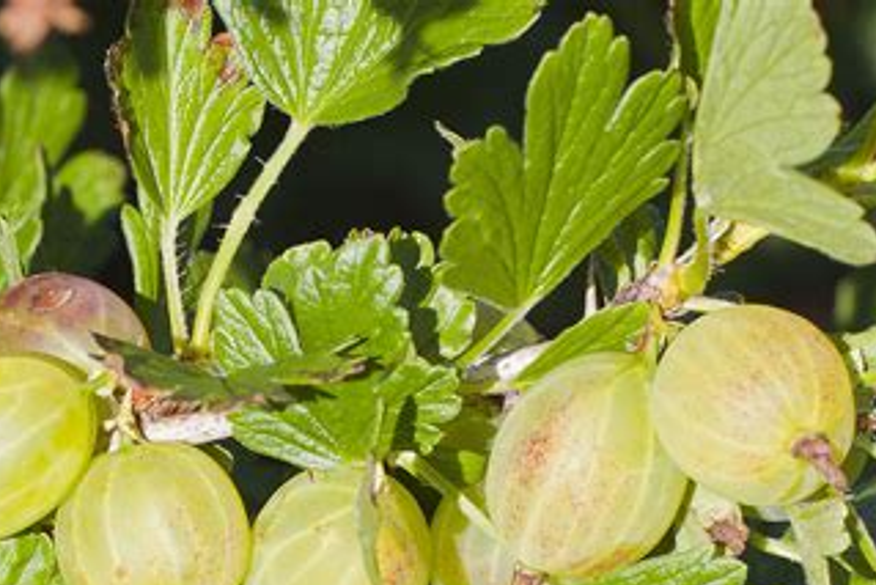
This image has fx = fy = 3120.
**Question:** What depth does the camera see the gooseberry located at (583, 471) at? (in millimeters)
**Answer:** 304

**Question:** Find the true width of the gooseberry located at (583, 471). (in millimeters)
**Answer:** 19

